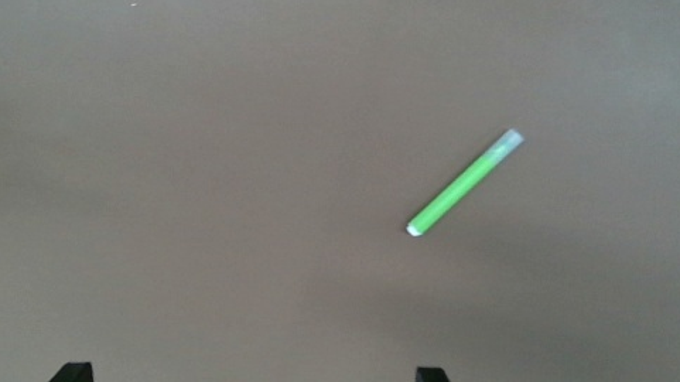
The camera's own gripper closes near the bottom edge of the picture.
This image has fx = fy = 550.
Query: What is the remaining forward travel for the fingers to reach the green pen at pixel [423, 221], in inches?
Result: About 13.7 in along the axis.
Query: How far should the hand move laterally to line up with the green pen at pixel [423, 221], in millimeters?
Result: About 133 mm to the right, I think.
